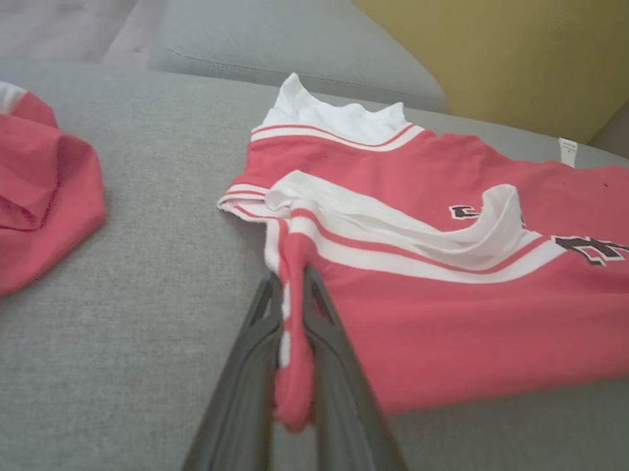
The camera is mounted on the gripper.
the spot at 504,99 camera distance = 621 millimeters
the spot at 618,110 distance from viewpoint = 673 millimeters
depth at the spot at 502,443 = 151 millimeters
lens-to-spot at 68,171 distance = 163 millimeters
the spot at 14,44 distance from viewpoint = 1047 millimeters
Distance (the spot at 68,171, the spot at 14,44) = 1449 millimeters
